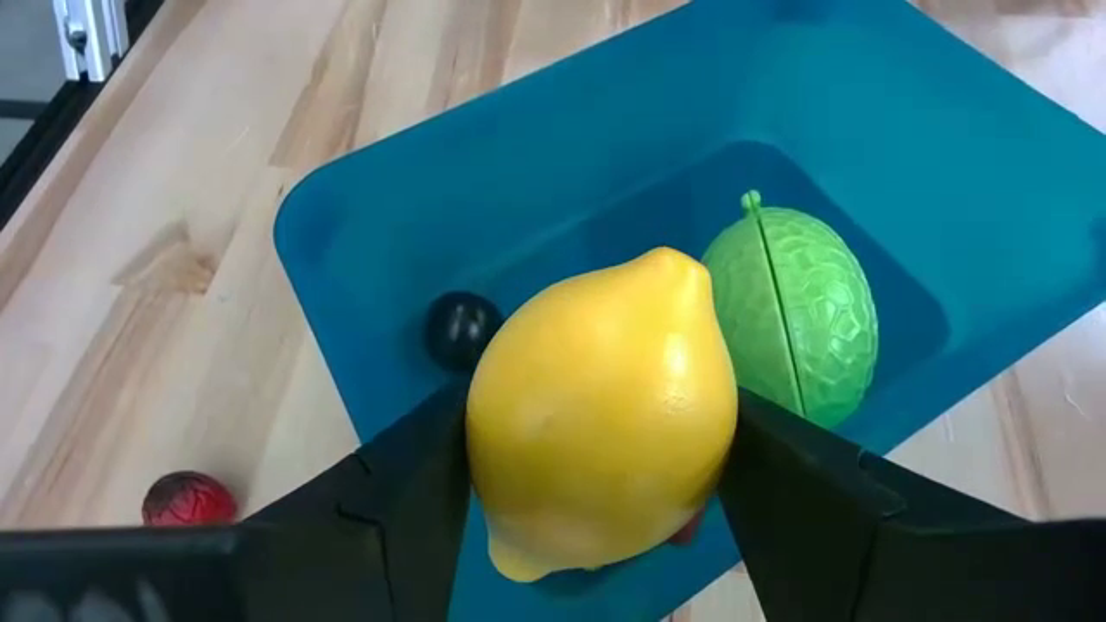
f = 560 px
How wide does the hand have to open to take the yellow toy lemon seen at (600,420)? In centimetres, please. My estimate is 4.3 cm.
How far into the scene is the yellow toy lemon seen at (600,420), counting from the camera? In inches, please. Roughly 3.2 in from the viewpoint.
